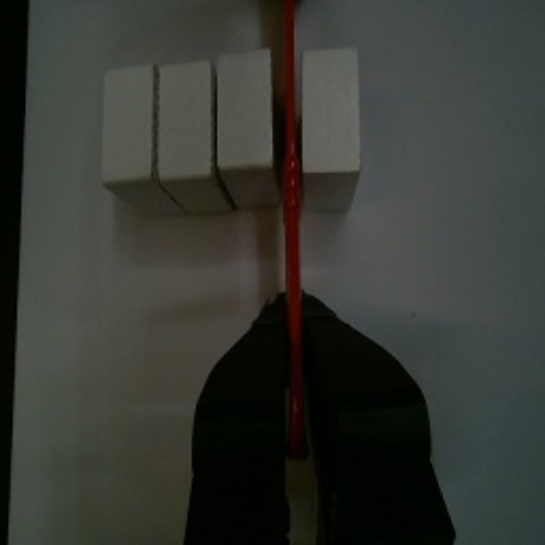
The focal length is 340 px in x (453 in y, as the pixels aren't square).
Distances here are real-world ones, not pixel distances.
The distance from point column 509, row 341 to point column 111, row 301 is 19.4 centimetres.
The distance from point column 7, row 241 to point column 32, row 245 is 1.5 centimetres.
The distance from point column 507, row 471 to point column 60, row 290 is 22.6 centimetres.
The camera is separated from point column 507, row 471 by 14.7 centimetres.
